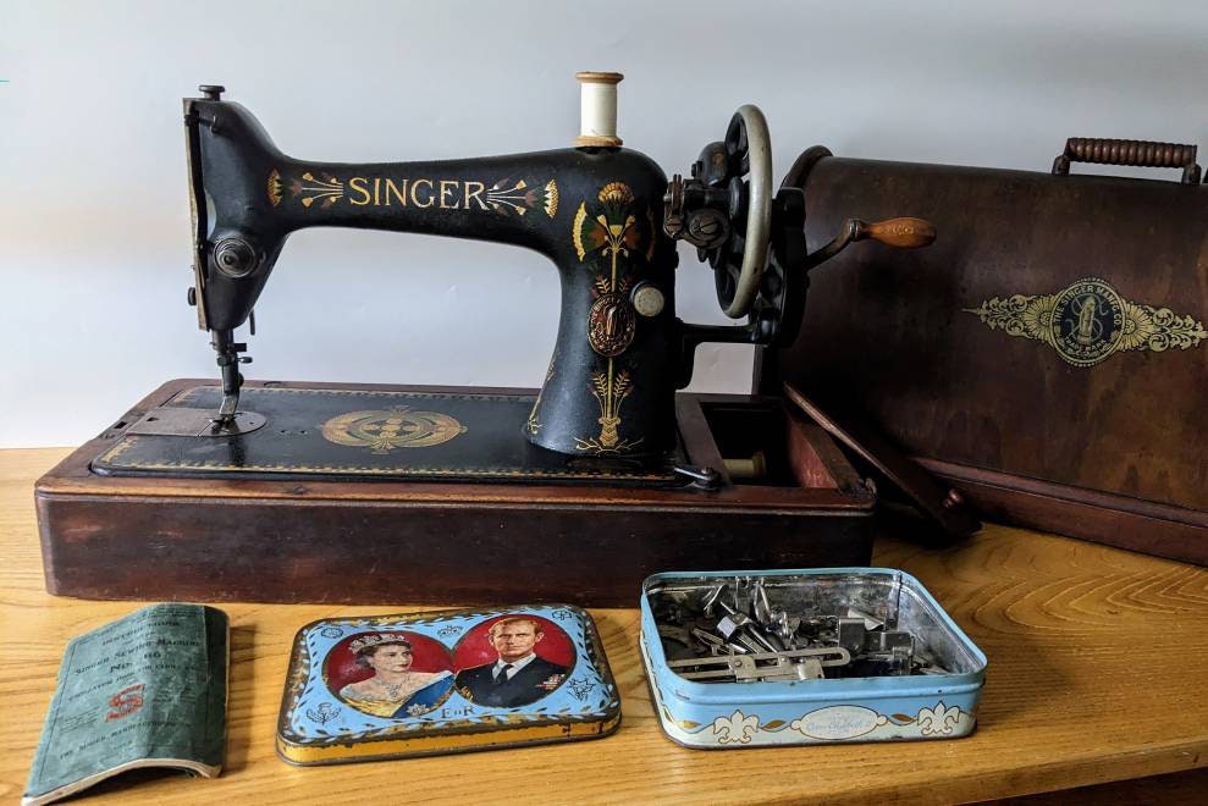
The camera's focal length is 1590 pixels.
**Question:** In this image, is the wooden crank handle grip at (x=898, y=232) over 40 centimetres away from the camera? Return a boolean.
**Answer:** True

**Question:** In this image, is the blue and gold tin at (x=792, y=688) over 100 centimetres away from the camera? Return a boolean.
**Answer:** False

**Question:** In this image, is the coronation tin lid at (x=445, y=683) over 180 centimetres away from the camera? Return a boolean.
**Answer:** False

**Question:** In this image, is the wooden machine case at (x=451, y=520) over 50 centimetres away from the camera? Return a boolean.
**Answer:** True

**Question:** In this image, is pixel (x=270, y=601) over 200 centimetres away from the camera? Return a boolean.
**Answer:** False

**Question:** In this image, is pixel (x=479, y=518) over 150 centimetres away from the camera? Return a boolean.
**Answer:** False

